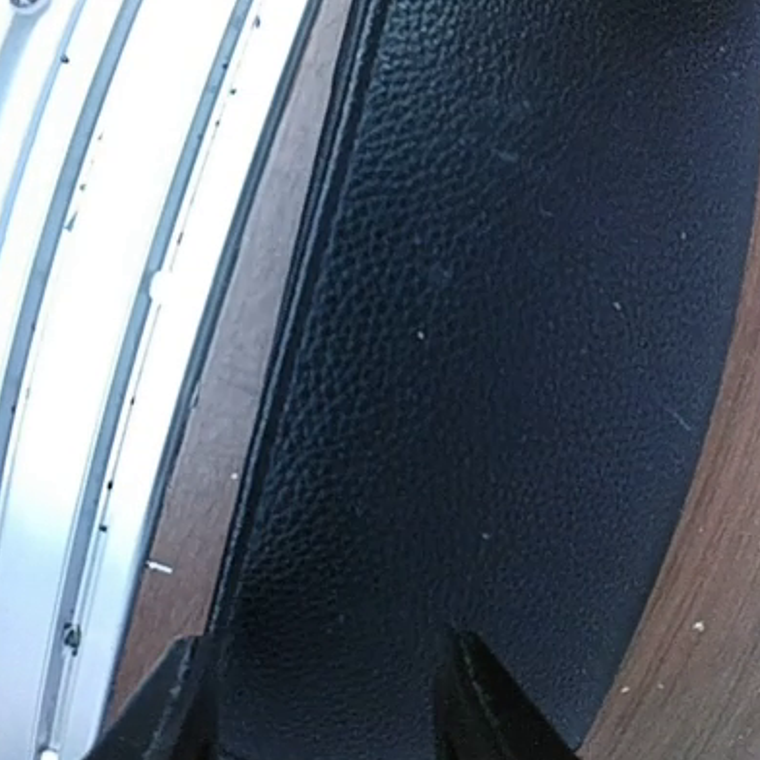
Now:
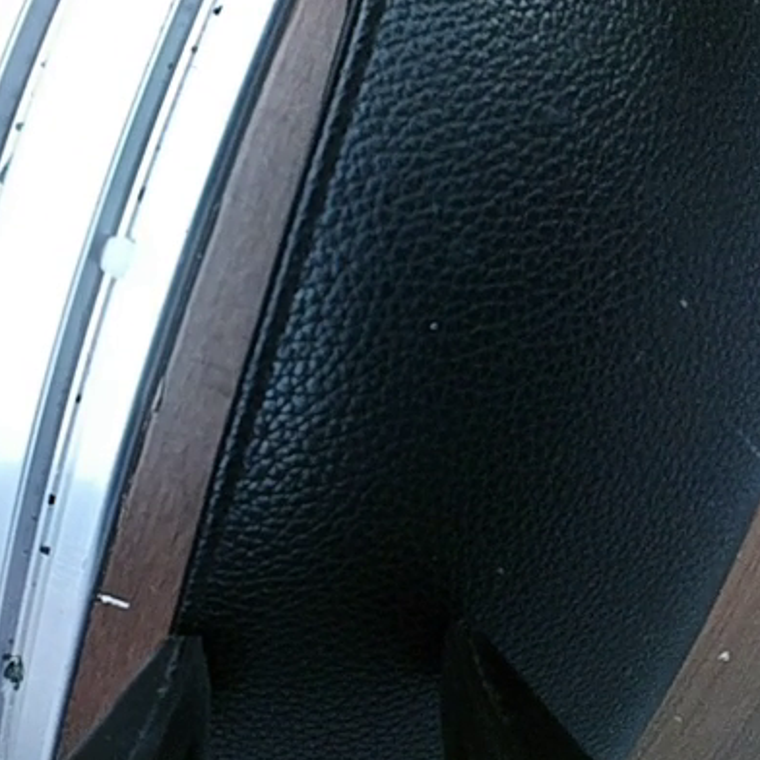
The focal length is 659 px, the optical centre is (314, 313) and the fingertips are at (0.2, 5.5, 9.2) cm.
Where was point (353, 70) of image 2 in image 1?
[347, 130]
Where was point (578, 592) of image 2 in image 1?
[547, 549]
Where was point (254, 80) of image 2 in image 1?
[264, 145]
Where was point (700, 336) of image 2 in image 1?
[630, 331]
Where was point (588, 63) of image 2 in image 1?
[533, 114]
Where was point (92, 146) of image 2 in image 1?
[140, 200]
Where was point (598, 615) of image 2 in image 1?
[565, 569]
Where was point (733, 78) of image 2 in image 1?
[650, 119]
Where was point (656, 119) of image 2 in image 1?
[589, 157]
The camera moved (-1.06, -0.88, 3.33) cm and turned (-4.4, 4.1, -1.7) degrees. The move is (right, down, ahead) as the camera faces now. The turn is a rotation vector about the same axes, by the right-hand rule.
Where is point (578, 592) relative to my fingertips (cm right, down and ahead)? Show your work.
In image 1: (547, 549)
Lens distortion: too large to triangulate
Estimated depth ≈ 9.4 cm
Right of the camera ≈ 4.3 cm
Down from the camera ≈ 4.5 cm
From the fingertips = (right, down, depth) - fingertips = (4.3, 4.5, 9.4) - (0.2, 5.5, 9.2) = (4.1, -1.0, 0.2) cm
Is that point where the fingertips would close? maybe
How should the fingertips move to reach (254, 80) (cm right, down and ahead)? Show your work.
In image 1: (264, 145)
Lens distortion: small
Without the rotation = (264, 145) rotated by (4.4, -4.1, 1.7) degrees = (220, 86)
Disparity in x = 220 - 254 = -34 px
Pixels from centre = 220 - 314 = -94 px
Depth = (focal length × move right - pixels from centre × move ahead) / disparity = (659 × (-1.06) - (-94) × 3.33) / (-34) = (-698.54 - (-313.02)) / (-34) = -385.52 / (-34) = 11.3 cm
Right of the camera ≈ -1.1 cm
Down from the camera ≈ -4.2 cm
From the fingertips = (right, down, depth) - fingertips = (-1.1, -4.2, 11.3) - (0.2, 5.5, 9.2) = (-1.3, -9.7, 2.1) cm
Is that point where the fingertips would close? no
